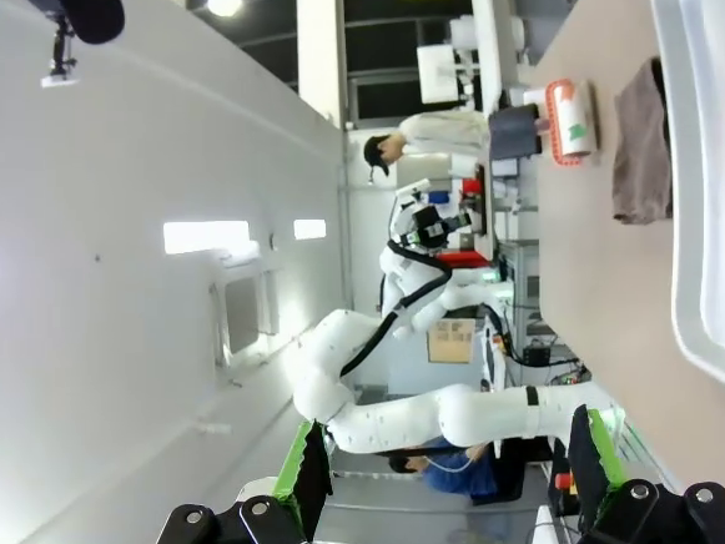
Q1. Is the table at x=590, y=255 less than 0.4 m from the camera?
A1. no

Q2. What's the z-distance of pixel x=218, y=386 from the camera (m)? Roughly is fine.
A2. 2.9

Q3. So which is further, pixel x=361, y=46 or pixel x=241, y=398?
A3. pixel x=361, y=46

Q4. Camera-to-pixel x=54, y=479 range (m)? Roughly is fine.
A4. 1.5

Q5. How far into the scene is pixel x=230, y=268, counting from the camera (m)? Roughly is fine.
A5. 3.2

